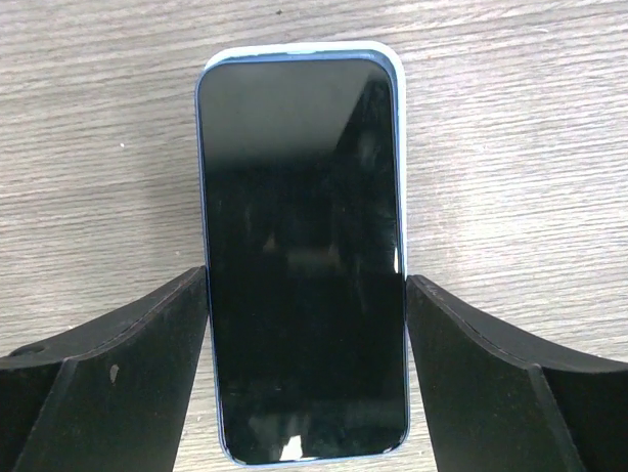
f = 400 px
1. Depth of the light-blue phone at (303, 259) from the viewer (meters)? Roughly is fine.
0.15 m.
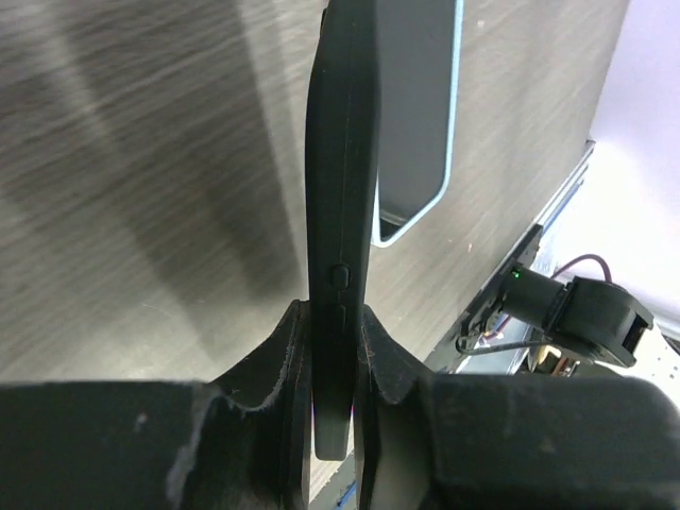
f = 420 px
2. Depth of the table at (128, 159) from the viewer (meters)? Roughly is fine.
0.12 m.
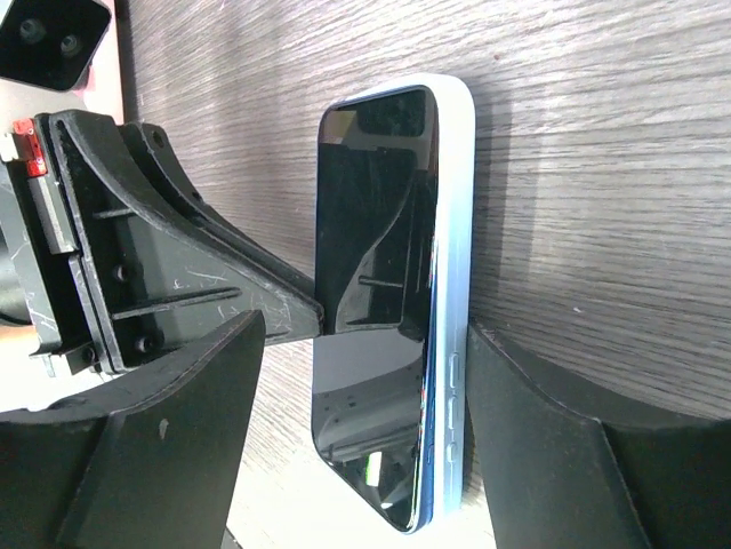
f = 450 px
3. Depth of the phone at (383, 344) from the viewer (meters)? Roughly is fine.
0.15 m.
